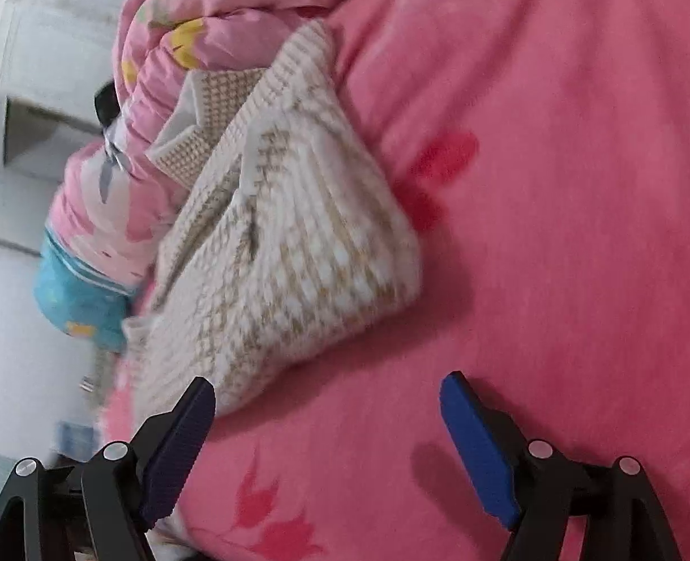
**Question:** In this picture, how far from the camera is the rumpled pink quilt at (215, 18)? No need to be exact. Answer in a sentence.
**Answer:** The camera is 0.33 m from the rumpled pink quilt at (215, 18).

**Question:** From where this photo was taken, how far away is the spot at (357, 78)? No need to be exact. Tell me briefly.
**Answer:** Looks like 0.19 m.

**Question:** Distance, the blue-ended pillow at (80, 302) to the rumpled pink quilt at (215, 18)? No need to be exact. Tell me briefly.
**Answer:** 0.76 m

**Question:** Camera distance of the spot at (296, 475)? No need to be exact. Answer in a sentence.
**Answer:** Its depth is about 0.14 m.

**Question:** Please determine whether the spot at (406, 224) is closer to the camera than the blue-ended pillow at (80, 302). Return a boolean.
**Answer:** true

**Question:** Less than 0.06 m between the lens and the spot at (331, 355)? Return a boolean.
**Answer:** false

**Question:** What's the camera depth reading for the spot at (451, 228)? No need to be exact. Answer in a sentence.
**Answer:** The camera is 0.11 m from the spot at (451, 228).

